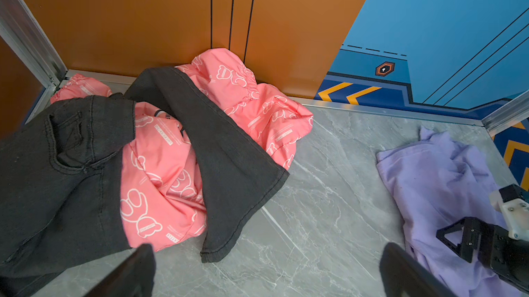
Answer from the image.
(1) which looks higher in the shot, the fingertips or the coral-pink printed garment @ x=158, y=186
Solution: The coral-pink printed garment @ x=158, y=186 is higher in the shot.
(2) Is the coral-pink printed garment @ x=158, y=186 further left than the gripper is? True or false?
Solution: true
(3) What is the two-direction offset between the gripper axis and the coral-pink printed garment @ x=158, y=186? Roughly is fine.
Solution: To line the gripper up with the coral-pink printed garment @ x=158, y=186 in its own frame, it should move 16 cm to the left and 14 cm down.
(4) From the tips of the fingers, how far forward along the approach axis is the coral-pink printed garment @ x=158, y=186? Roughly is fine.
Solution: The coral-pink printed garment @ x=158, y=186 lies ahead of the gripper tips, along the gripper axis, by 21 cm.
